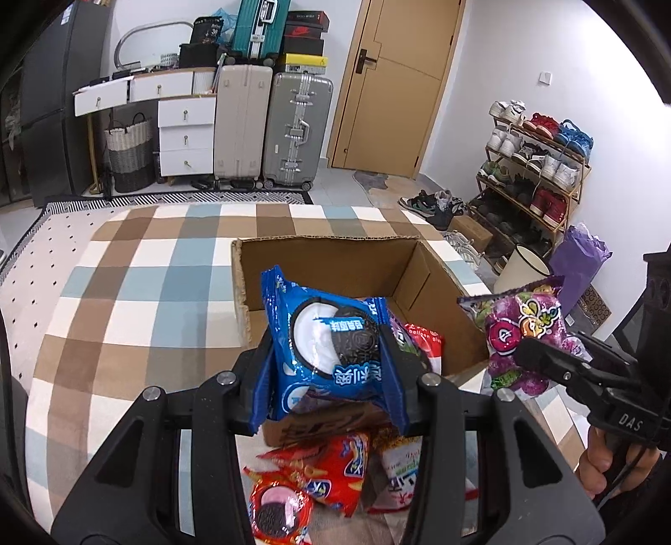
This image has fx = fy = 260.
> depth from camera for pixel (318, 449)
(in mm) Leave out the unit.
130
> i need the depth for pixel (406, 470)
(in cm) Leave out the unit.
13.3
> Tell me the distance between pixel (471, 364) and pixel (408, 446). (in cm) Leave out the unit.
10.2
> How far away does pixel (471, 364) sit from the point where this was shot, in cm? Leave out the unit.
20.3
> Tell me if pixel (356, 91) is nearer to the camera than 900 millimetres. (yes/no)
no
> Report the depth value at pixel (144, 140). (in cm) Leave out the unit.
115.1
